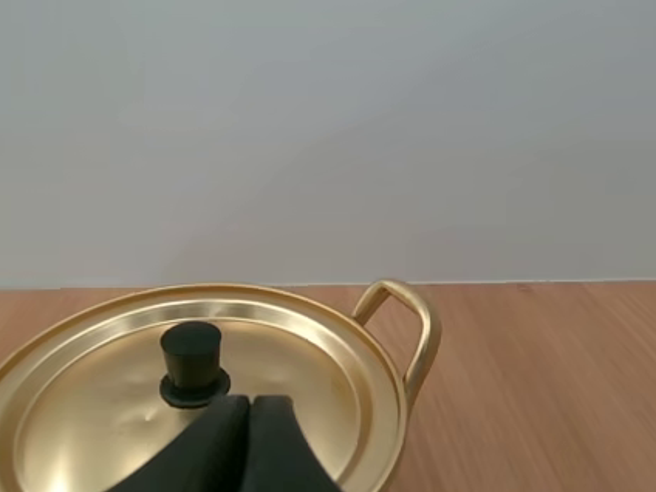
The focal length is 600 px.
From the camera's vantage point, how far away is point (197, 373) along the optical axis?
21.5 cm

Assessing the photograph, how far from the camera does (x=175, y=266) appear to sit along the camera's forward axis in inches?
17.11

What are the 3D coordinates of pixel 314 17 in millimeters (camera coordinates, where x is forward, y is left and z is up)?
(363, 8, 136)

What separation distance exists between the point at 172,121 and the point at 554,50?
246 millimetres

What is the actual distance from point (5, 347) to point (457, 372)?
278mm

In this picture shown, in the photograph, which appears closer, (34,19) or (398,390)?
(398,390)

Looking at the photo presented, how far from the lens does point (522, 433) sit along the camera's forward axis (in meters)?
0.317

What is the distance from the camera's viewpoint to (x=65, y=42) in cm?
35.6

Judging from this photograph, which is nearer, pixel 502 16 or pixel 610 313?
pixel 502 16

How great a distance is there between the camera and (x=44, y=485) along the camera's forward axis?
190 mm

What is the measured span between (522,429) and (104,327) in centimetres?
22.0

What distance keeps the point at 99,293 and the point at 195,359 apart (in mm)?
245

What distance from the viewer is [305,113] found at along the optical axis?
1.280 ft

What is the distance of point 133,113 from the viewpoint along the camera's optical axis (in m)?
0.380

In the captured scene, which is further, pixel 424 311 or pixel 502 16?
pixel 502 16

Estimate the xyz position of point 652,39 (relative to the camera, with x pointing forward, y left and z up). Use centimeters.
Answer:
(38.7, -20.6, 13.1)

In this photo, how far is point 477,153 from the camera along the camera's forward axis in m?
0.414

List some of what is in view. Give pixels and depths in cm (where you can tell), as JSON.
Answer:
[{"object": "wooden desk", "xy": [618, 440], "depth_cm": 31.5}, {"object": "pot", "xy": [415, 336]}, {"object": "black knob", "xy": [192, 364], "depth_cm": 21.2}]
